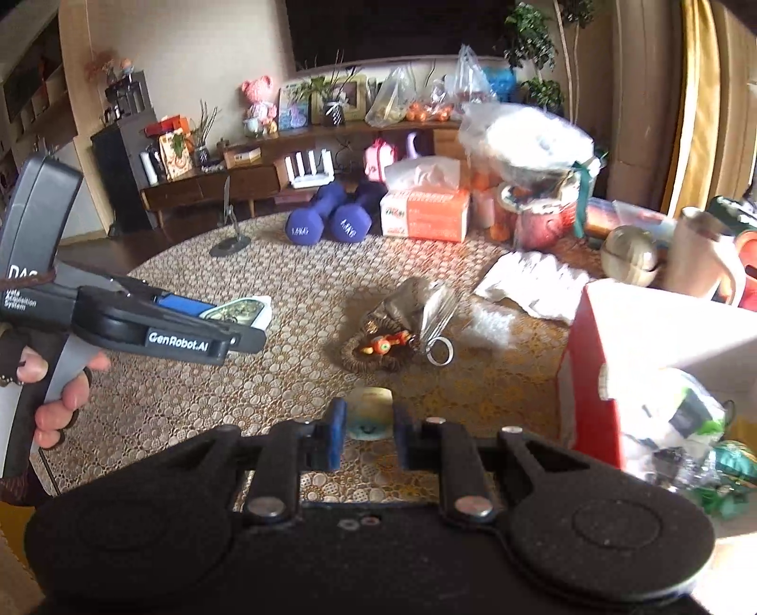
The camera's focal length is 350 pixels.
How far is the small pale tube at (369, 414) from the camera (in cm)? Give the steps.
Real size ≈ 2.2 cm
Edges: (367, 386), (371, 440)
Size in pixels = sqrt((371 - 367)^2 + (440 - 386)^2) = 54 px
Depth = focal length * real size / size in pixels = 350 * 2.2 / 54 = 14.3 cm
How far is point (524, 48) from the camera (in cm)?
110.9
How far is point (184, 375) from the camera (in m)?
0.37
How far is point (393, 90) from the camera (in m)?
1.33
